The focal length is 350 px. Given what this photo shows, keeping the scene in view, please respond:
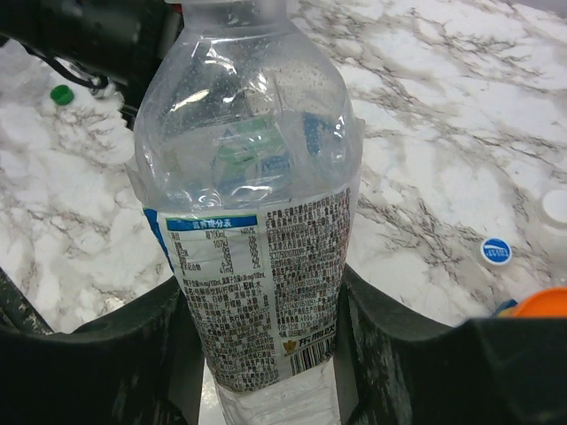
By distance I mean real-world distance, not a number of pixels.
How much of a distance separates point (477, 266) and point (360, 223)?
125mm

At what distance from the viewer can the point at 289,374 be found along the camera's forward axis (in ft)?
0.365

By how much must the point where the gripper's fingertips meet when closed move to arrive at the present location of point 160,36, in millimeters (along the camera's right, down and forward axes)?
(-68, -125, 54)

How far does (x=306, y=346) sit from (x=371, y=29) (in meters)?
0.510

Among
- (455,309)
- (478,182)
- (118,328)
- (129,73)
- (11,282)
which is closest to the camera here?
(118,328)

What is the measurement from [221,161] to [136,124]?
28 millimetres

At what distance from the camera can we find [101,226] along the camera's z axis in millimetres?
423

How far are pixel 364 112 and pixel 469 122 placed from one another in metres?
0.125

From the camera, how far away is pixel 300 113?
0.083 metres

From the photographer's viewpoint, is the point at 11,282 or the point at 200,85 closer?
the point at 200,85

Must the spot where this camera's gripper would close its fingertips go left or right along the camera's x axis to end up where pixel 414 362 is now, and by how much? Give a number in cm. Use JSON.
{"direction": "right", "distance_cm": 2.4}

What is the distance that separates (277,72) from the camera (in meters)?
0.085

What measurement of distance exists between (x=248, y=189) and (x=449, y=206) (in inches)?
13.89

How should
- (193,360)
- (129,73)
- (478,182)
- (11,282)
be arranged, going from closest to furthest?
1. (193,360)
2. (129,73)
3. (478,182)
4. (11,282)

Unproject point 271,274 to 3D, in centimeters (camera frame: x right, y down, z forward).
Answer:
(-0.4, 1.5, 8.9)

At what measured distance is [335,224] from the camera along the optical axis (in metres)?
0.089

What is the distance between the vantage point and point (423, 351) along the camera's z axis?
4.4 cm

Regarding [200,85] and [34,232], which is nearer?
[200,85]

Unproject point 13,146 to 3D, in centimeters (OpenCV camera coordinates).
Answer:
(-39.0, -9.7, 49.3)

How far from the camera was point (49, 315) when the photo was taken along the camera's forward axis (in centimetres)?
38.6

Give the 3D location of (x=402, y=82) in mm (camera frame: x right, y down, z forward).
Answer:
(153, -172, 452)

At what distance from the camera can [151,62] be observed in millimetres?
207

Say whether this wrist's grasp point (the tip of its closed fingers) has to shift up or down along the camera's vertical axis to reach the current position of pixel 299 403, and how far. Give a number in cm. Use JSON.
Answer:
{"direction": "down", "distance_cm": 5.0}

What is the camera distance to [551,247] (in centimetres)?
34.9

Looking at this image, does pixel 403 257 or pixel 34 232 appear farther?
pixel 34 232

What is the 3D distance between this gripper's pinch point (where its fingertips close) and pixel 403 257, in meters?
0.251

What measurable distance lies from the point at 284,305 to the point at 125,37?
0.624 ft
